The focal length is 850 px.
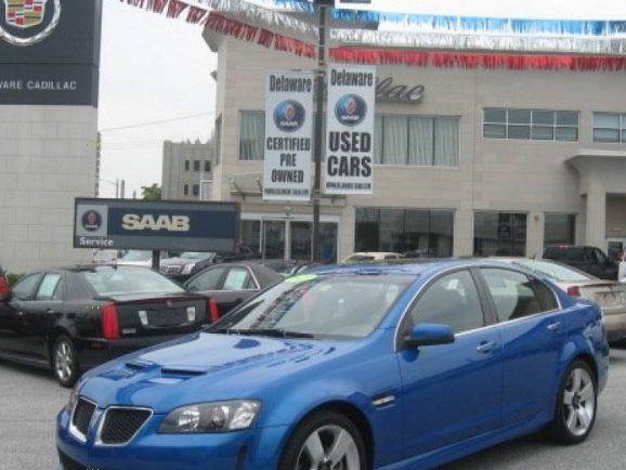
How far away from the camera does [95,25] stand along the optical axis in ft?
70.9

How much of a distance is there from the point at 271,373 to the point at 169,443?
681mm

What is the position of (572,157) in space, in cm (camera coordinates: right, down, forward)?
(1014, -302, 3359)

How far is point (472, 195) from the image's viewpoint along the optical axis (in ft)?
112

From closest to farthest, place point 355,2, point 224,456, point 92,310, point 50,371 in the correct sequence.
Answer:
1. point 224,456
2. point 92,310
3. point 50,371
4. point 355,2

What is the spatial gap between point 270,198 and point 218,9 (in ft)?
10.8

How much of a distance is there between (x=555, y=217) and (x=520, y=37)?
17.5m

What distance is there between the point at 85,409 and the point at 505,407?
113 inches

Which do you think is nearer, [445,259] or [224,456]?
[224,456]

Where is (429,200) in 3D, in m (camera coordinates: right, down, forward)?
(4.60, -1.35, 33.87)

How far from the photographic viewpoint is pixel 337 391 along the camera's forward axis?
477 centimetres

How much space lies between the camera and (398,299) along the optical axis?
563 centimetres

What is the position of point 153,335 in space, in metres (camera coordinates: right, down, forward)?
(-1.80, 1.13, 9.58)

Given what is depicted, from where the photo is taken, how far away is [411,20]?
54.3 ft

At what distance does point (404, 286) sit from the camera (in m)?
5.79

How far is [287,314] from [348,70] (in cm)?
916

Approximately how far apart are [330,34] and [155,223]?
5139 millimetres

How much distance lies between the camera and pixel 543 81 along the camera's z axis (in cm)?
3417

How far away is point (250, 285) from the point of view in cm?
1288

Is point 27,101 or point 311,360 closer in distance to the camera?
point 311,360

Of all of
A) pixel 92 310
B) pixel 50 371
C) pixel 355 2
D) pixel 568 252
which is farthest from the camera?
pixel 568 252

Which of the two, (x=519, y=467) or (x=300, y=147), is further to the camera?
(x=300, y=147)

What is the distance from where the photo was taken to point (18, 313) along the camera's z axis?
35.7 feet
